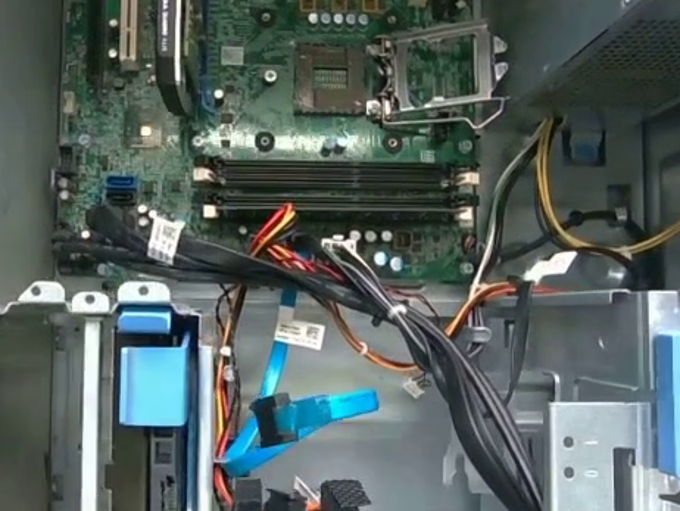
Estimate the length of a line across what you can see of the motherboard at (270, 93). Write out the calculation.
True size ≈ 24.2 cm
Opposite edges: (63, 82), (486, 105)
Apparent size = √((486 − 63)² + (105 − 82)²) = 424 px
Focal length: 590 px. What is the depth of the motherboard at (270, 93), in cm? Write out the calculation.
Distance = focal length × true size / apparent size = 590 × 24.2 / 424 = 33.7 cm
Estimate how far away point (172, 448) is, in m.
0.199
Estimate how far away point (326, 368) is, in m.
0.351
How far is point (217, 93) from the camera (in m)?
0.332
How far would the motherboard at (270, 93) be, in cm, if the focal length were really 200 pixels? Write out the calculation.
Distance = focal length × true size / apparent size = 200 × 24.2 / 424 = 11.4 cm
